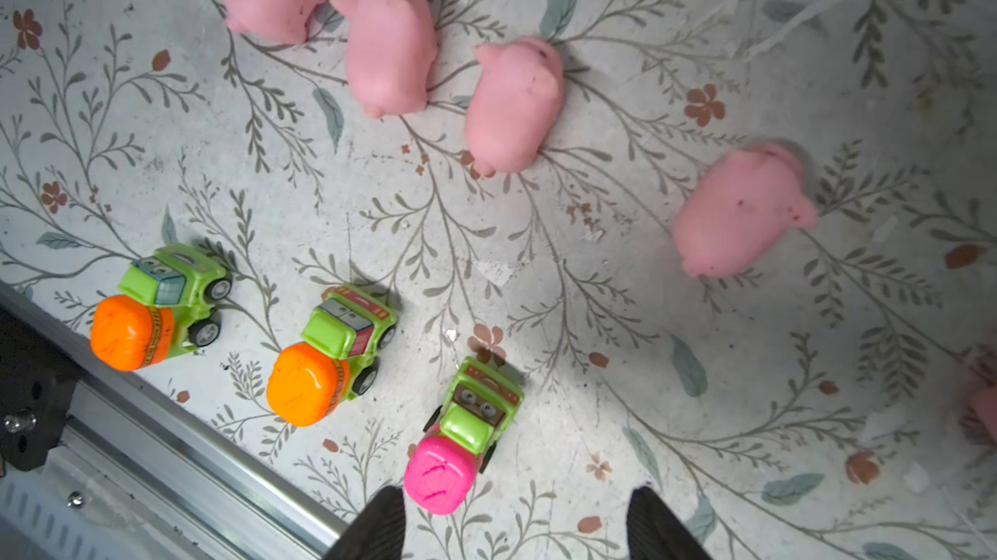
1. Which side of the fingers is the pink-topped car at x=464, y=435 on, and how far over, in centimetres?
Left 1.8cm
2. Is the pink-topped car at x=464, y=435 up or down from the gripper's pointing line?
Down
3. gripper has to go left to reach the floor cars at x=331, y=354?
Yep
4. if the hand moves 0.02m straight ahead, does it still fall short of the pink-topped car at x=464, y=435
Yep
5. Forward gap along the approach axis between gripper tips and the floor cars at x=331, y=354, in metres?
0.060m
